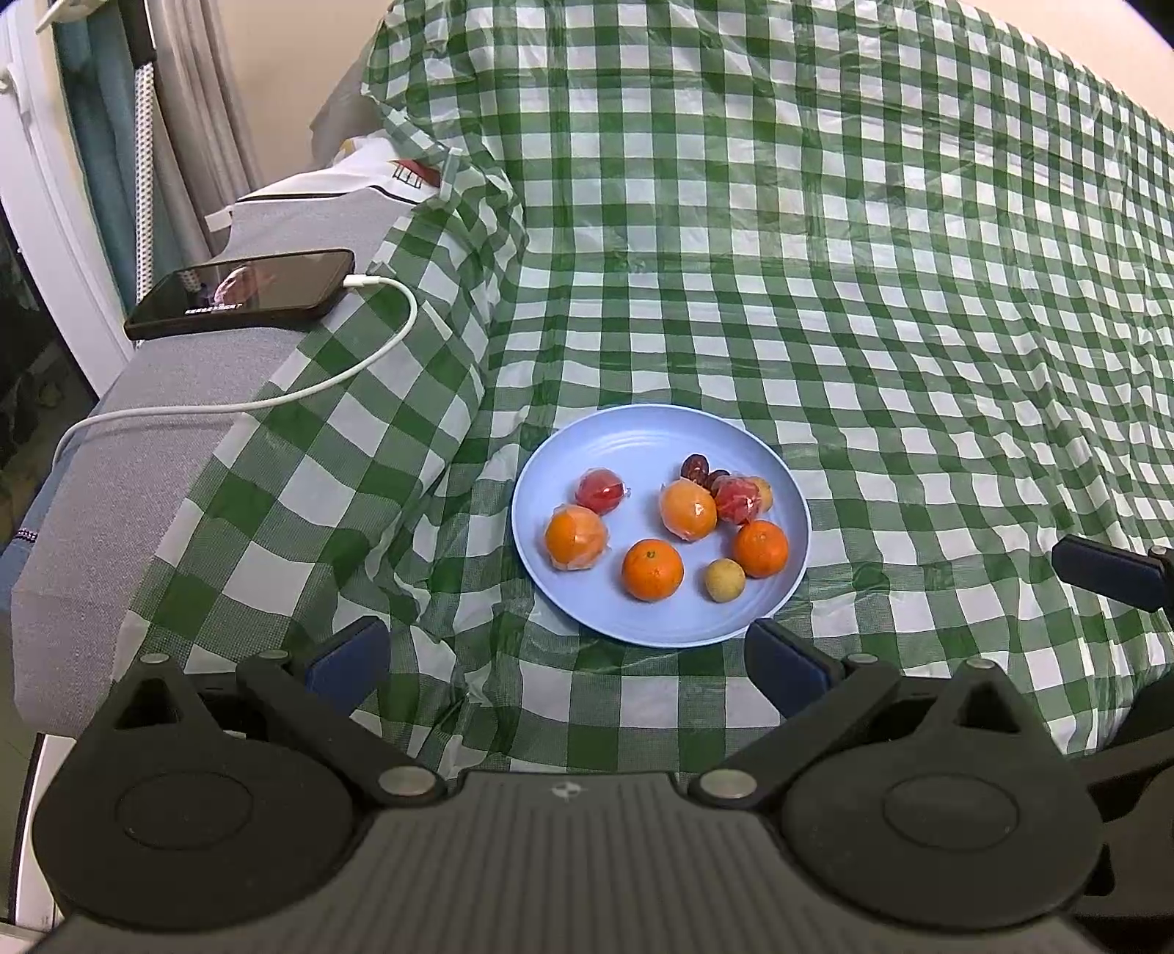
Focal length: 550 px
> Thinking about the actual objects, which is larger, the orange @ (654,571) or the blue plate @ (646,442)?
the blue plate
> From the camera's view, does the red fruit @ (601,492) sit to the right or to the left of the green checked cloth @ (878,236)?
left
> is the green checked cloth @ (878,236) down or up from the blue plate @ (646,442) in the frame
up
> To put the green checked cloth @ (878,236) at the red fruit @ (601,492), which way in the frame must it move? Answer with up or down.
down
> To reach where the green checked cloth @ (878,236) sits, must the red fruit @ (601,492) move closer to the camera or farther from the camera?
farther
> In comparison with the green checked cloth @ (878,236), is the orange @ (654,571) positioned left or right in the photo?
left
